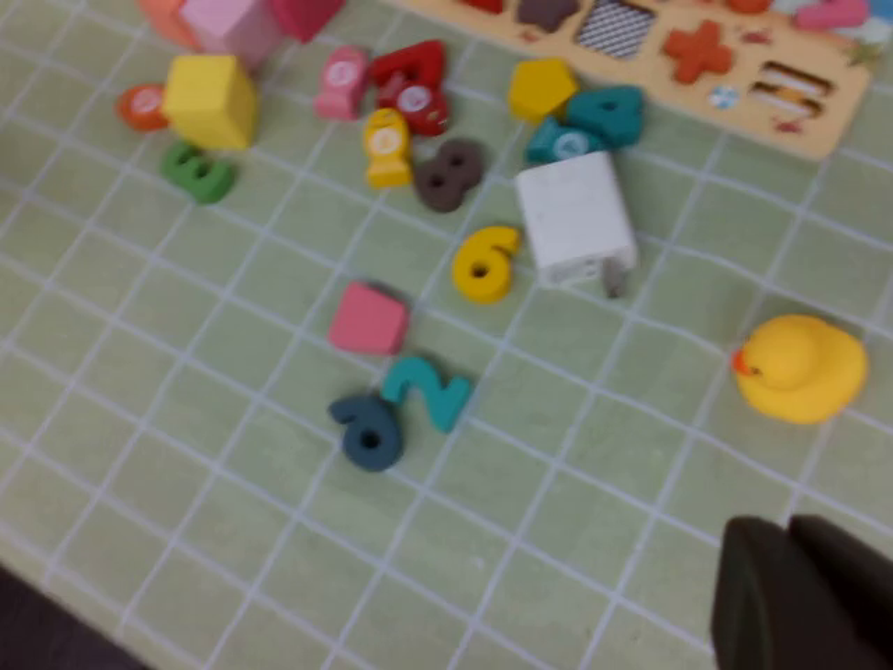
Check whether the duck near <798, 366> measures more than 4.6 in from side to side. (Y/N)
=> N
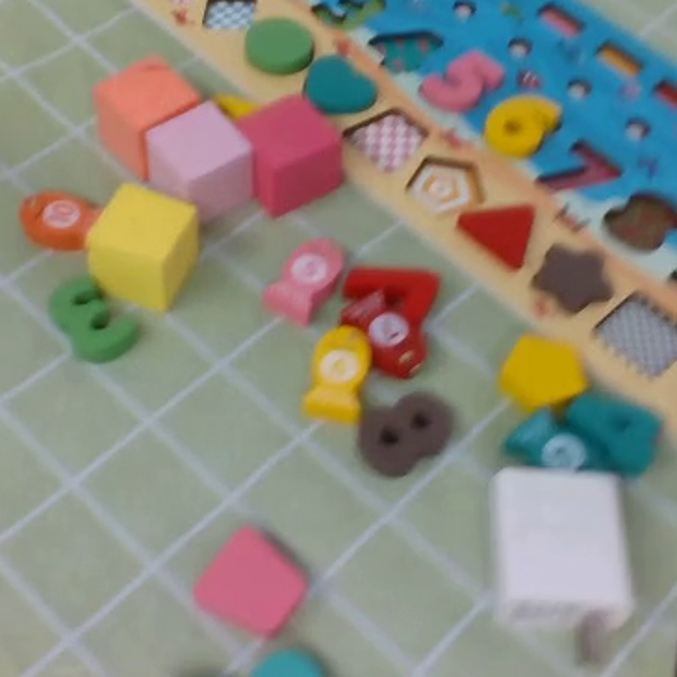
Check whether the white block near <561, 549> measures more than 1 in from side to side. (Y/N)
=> Y
